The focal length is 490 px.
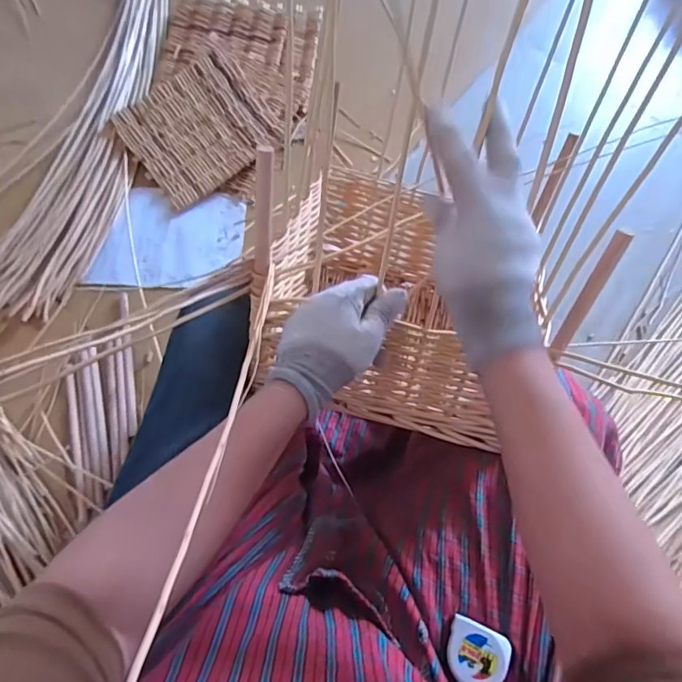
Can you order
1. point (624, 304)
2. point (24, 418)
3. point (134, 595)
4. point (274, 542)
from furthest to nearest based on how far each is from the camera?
point (624, 304), point (24, 418), point (274, 542), point (134, 595)

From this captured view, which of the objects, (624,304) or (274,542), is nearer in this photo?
(274,542)

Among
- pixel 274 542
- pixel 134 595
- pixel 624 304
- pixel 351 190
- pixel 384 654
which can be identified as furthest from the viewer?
pixel 624 304

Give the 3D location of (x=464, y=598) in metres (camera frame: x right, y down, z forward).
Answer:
(0.117, 0.245, 0.465)

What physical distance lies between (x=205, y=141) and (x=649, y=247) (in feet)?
3.12

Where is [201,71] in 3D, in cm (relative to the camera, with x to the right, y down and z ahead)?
(-29.1, -56.3, 101.9)

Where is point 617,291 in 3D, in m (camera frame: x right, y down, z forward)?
(0.570, -0.101, 1.007)

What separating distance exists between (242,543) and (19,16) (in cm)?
128.9

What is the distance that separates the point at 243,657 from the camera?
37.5cm

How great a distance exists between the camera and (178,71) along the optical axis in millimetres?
1045

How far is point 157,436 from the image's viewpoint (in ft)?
1.65

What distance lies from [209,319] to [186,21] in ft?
3.01

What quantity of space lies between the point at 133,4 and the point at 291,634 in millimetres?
1293

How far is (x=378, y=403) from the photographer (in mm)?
540

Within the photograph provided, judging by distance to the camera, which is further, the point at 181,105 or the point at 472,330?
the point at 181,105

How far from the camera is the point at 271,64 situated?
3.381ft

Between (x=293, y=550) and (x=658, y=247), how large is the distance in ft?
3.21

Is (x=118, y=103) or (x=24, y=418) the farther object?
(x=118, y=103)

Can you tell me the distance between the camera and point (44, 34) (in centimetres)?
110.5

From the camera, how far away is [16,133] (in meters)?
1.04

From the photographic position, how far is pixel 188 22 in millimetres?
1080

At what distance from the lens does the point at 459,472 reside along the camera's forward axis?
1.802ft

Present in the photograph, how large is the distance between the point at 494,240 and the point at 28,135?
1.11m
